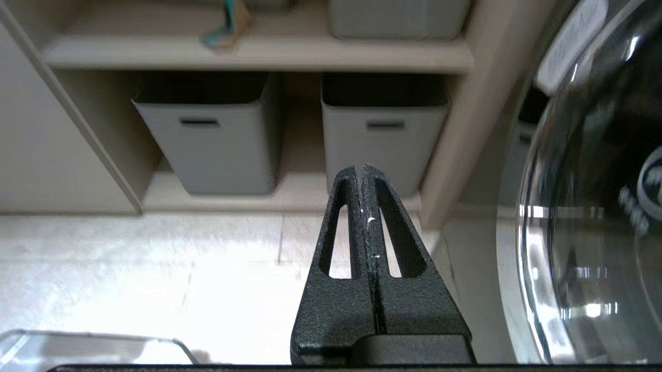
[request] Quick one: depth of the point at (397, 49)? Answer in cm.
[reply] Maybe 56.6 centimetres.
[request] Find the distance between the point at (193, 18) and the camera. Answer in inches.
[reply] Looks like 24.8 inches.
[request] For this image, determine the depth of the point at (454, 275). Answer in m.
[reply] Its depth is about 0.606 metres.
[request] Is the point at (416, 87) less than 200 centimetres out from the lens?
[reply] Yep
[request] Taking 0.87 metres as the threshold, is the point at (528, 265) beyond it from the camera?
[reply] Nope
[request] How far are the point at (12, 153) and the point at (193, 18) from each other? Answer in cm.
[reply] About 46.8 centimetres apart.
